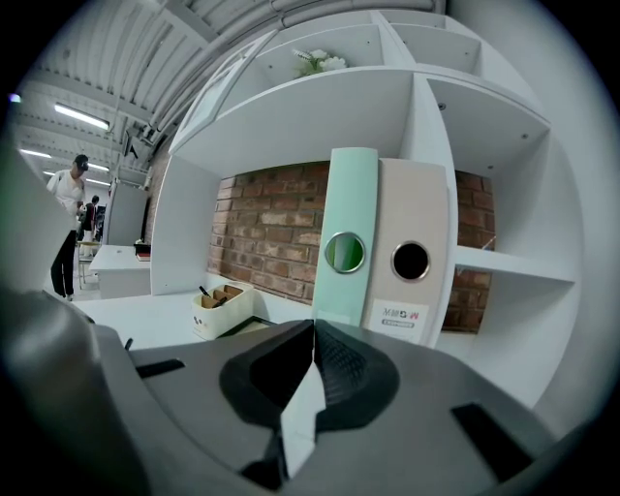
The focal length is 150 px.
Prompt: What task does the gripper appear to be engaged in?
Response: The gripper appears to be handling or arranging office items at a desk with shelves.

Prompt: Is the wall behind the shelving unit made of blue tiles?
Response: No, it is reddish-brown brick.

Prompt: what depth is the pen holder at (x=220, y=305) at
Use cm.
Response: 28.4 cm

Prompt: What's the depth of the surface at (x=276, y=266) in this frame? Use cm.
Response: 51.1 cm

Prompt: Estimate depth: the beige binder at (x=416, y=251). Use cm.
Response: 9.3 cm

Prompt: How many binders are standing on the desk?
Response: There are two binders standing on the desk.

